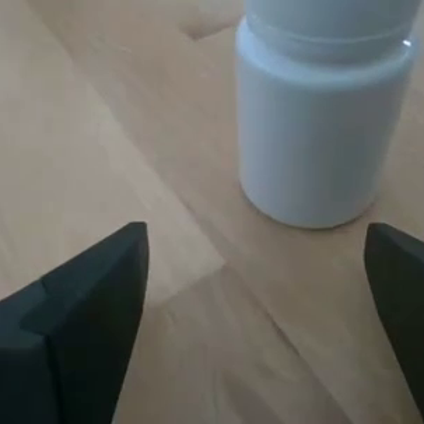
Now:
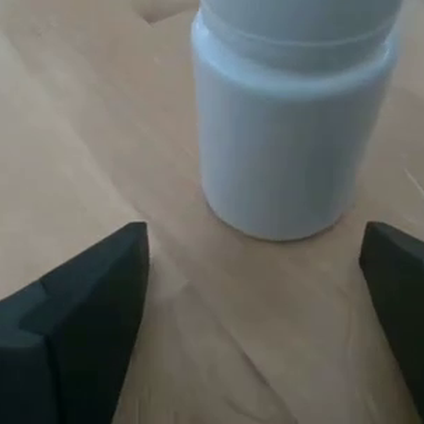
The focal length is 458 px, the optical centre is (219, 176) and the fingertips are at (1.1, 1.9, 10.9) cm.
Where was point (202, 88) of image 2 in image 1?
[242, 85]
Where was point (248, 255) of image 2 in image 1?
[281, 241]
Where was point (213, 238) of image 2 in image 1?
[249, 226]
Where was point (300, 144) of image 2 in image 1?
[330, 133]
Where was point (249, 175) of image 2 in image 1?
[285, 163]
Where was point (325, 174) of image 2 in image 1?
[352, 163]
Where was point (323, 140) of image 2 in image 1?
[351, 130]
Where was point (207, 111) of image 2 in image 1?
[251, 105]
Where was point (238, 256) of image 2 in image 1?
[272, 242]
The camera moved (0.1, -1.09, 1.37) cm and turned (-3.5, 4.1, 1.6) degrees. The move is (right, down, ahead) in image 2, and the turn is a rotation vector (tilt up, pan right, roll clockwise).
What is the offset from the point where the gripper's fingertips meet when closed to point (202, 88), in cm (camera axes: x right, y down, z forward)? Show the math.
Match in image 1: (242, 85)
Lens distortion: small
With the camera's turn undone = (242, 85) rotated by (3.5, -4.1, -1.6) degrees = (206, 55)
Parallax in y = 55 - 88 = -33 px
Pixels from centre = 55 - 176 = -121 px
Depth = (focal length * move down - pixels from centre * move ahead) / parallax = (458 * (-1.09) - (-121) * 1.37) / (-33) = (-499.22 - (-165.77)) / (-33) = -333.45 / (-33) = 10.1 cm
Right of the camera = (x - centre x) * depth / focal length = (202 - 219) * 10.1 / 458 = -0.4 cm
Down from the camera = (y - centre y) * depth / focal length = (88 - 176) * 10.1 / 458 = -1.9 cm
From the fingertips = (right, down, depth) - fingertips = (-0.4, -1.9, 10.1) - (1.1, 1.9, 10.9) = (-1.5, -3.8, -0.8) cm
If I closed now, would that point be between the fingertips? no
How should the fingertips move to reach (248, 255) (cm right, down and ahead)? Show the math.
Match in image 1: (281, 241)
Lens distortion: small
With the camera's turn undone = (281, 241) rotated by (3.5, -4.1, -1.6) degrees = (249, 211)
Parallax in y = 211 - 255 = -44 px
Pixels from centre = 211 - 176 = 35 px
Depth = (focal length * move down - pixels from centre * move ahead) / parallax = (458 * (-1.09) - 35 * 1.37) / (-44) = (-499.22 - 47.95) / (-44) = -547.17 / (-44) = 12.4 cm
Right of the camera = (x - centre x) * depth / focal length = (248 - 219) * 12.4 / 458 = 0.8 cm
Down from the camera = (y - centre y) * depth / focal length = (255 - 176) * 12.4 / 458 = 2.1 cm
From the fingertips = (right, down, depth) - fingertips = (0.8, 2.1, 12.4) - (1.1, 1.9, 10.9) = (-0.3, 0.2, 1.5) cm
If I closed now, would that point be between the fingertips? maybe
